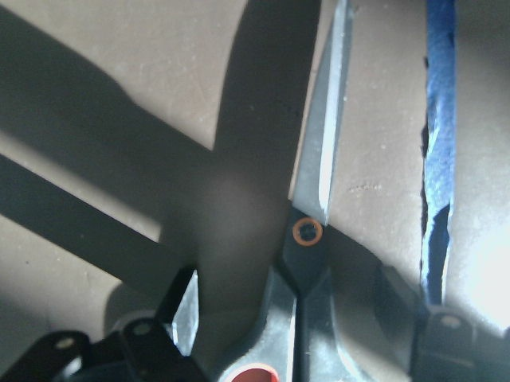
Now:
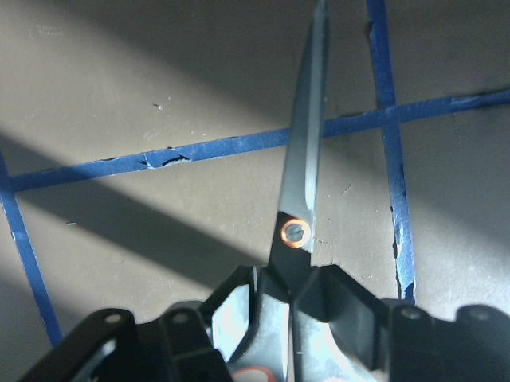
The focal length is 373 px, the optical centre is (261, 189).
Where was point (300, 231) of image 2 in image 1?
moved
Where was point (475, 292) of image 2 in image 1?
out of view
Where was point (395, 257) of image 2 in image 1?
[424, 155]
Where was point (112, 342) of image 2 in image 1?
on the gripper
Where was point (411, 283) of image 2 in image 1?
[446, 206]
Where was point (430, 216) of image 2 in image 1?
[491, 85]
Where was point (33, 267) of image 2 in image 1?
out of view
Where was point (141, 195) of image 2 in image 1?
out of view
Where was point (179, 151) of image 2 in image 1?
out of view
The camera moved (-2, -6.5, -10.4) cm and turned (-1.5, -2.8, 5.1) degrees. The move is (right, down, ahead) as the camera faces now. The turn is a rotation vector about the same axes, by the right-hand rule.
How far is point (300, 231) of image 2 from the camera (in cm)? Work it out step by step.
Same point in image 1: it moved, so can't triangulate
Estimated depth ≈ 13.7 cm
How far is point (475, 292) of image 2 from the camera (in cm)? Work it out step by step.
Same point in image 1: out of view, so can't triangulate
Estimated depth ≈ 24.1 cm
